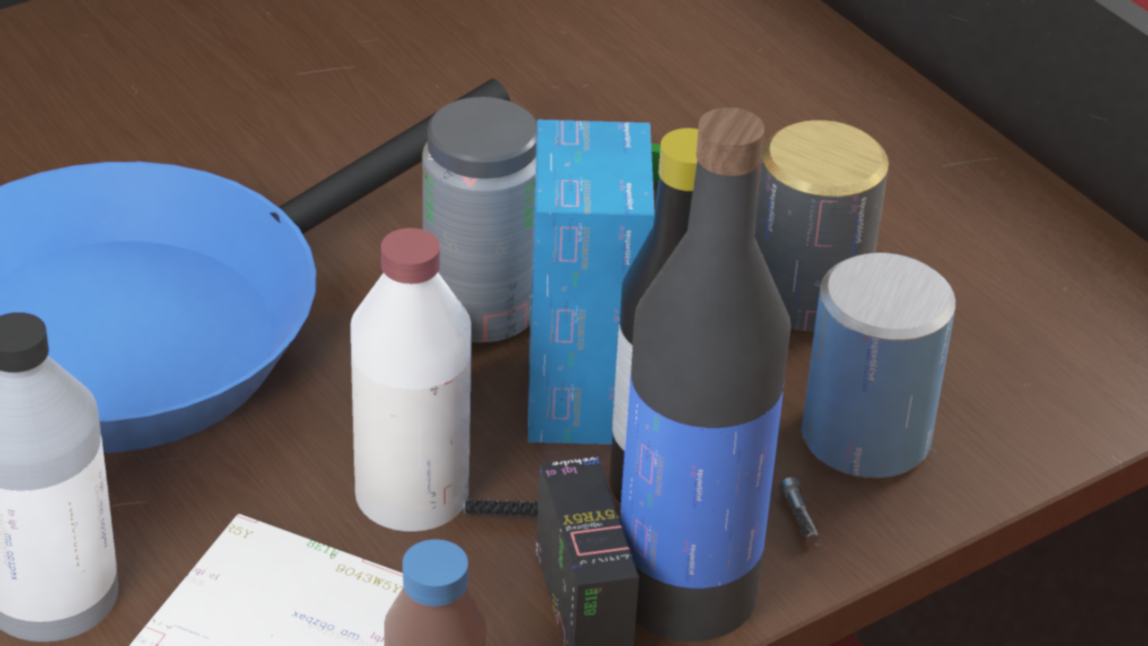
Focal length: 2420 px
the bolt at (798, 508) observed depth ... 1.3 meters
distance from the jar at (483, 209) to the bottle at (706, 402) ... 0.3 meters
estimated 3D distance, the can at (877, 364) to the bolt at (798, 508) ... 0.1 meters
the can at (877, 364) range from camera ... 1.3 meters
viewer distance to the surface at (367, 353) ... 1.2 meters
